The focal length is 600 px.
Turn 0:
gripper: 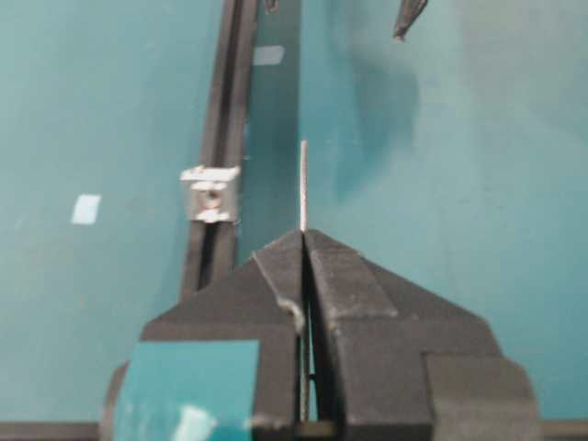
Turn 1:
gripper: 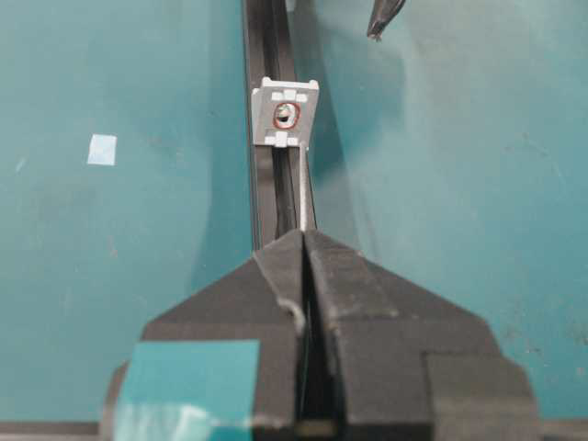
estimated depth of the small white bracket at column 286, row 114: 21 cm
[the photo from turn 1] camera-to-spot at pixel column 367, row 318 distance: 8 cm
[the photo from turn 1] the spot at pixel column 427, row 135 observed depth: 29 cm
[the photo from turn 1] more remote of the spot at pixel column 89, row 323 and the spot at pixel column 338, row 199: The spot at pixel column 338, row 199
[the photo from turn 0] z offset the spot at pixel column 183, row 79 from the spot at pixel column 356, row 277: 26 cm
